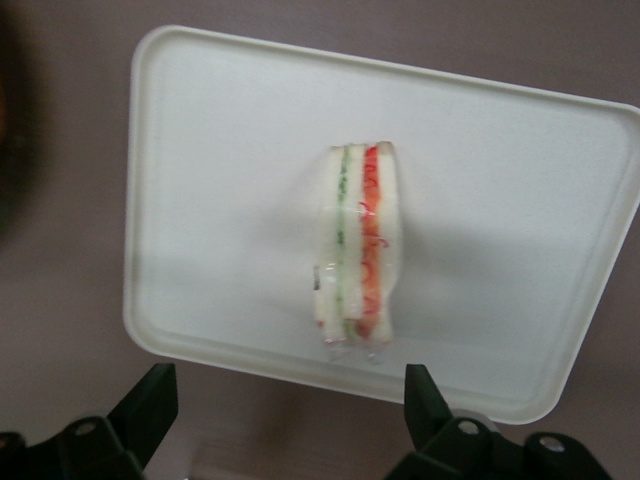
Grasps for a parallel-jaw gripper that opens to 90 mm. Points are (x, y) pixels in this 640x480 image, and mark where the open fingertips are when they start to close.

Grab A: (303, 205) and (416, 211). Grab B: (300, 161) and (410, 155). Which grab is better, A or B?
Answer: A

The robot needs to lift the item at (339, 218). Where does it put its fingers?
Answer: [[303, 247], [412, 252]]

